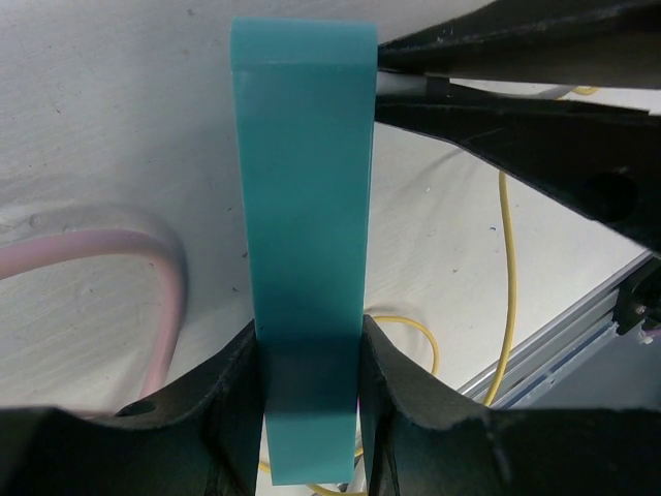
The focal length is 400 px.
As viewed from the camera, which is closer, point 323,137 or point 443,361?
point 323,137

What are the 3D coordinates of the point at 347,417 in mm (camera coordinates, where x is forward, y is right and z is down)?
(134, 3, 56)

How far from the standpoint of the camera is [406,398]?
0.239 ft

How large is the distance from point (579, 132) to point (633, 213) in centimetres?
1.6

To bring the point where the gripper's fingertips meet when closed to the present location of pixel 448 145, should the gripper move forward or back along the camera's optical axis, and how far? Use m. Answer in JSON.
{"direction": "forward", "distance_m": 0.031}

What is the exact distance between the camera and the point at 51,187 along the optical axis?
0.368 ft

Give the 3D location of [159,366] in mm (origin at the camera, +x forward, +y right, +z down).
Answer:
(156, -69, 45)

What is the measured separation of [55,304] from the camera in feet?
0.415

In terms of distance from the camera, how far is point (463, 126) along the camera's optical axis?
89 mm

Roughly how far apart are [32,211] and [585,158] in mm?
135

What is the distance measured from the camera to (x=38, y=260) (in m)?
0.119

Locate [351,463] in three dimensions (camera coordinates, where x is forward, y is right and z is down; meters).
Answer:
(0.145, 0.005, 0.077)

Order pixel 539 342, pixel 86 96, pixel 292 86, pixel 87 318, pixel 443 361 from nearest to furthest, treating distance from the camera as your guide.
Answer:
pixel 292 86, pixel 86 96, pixel 87 318, pixel 443 361, pixel 539 342

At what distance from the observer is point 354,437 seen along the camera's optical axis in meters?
0.140

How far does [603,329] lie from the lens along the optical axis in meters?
0.375

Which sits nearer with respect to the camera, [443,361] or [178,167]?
[178,167]

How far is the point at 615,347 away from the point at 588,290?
132 mm

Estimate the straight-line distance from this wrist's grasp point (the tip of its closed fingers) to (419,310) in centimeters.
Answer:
9.3

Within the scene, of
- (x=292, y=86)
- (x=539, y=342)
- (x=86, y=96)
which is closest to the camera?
(x=292, y=86)

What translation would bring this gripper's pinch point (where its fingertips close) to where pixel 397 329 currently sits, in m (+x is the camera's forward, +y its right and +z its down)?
(0.073, 0.041, 0.018)

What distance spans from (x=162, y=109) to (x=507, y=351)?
0.865 ft

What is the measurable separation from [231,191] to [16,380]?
94mm

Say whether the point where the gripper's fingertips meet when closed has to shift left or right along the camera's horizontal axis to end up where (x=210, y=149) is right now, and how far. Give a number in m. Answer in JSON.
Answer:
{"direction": "left", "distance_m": 0.033}

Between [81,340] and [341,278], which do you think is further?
[81,340]

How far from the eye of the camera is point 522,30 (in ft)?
0.247

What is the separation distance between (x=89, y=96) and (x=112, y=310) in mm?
69

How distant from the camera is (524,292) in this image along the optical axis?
275 mm
